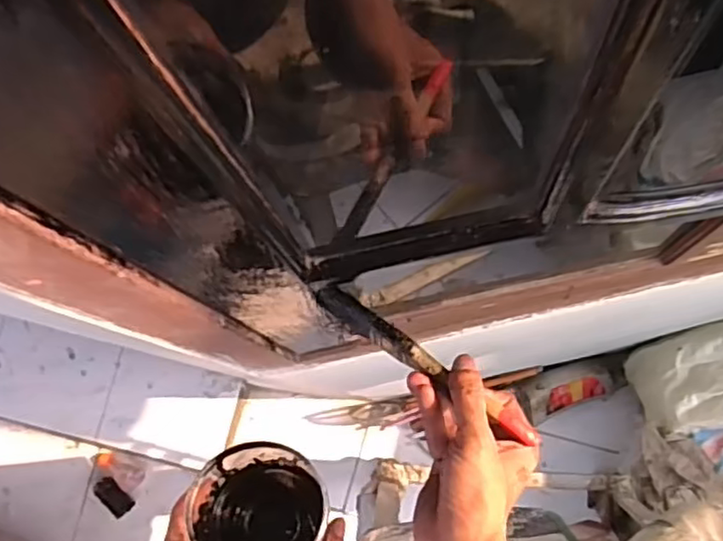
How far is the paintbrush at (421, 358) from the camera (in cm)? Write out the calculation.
Edge pixels: (317, 289), (529, 443)
True size parallel to the image plane: about 17.2 cm
Size in the image = sqrt((529 - 317)^2 + (443 - 289)^2) = 262 px
Focal length: about 650 px
Depth = focal length * true size / size in the image = 650 * 17.2 / 262 = 42.7 cm
